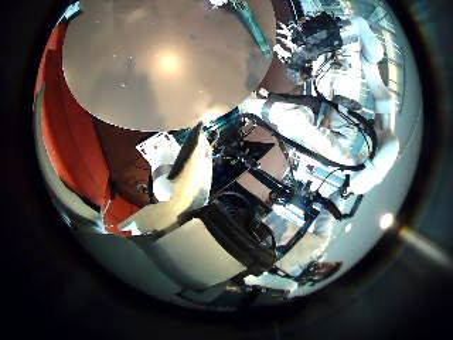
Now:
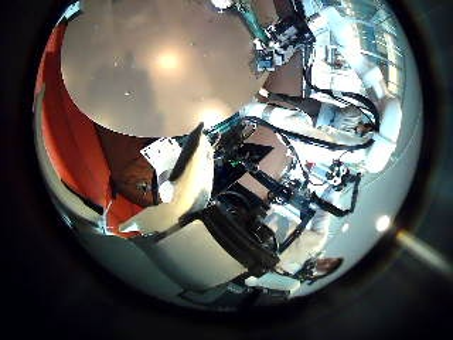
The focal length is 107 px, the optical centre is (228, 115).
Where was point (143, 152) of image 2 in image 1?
[139, 148]
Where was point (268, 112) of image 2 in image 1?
[268, 106]
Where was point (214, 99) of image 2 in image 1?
[212, 96]
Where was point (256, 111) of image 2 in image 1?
[256, 107]
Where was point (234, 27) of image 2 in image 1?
[230, 23]
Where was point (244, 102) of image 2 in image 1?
[242, 98]
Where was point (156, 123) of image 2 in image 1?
[154, 118]
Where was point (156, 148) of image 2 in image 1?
[152, 143]
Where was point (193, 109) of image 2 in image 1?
[192, 106]
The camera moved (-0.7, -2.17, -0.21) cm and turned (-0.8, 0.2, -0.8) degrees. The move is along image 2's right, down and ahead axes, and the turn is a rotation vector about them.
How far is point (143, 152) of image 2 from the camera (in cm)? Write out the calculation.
Match in image 1: (139, 148)
Lens distortion: too large to triangulate
Depth ≈ 29.9 cm
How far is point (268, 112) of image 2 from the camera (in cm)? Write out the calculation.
Match in image 1: (268, 106)
Lens distortion: small
Without the rotation = (268, 106) rotated by (0.8, -0.2, 0.8) degrees = (268, 105)
Parallax in y = 105 − 112 = -7 px, too small to triangulate
Depth ≈ 42.3 cm
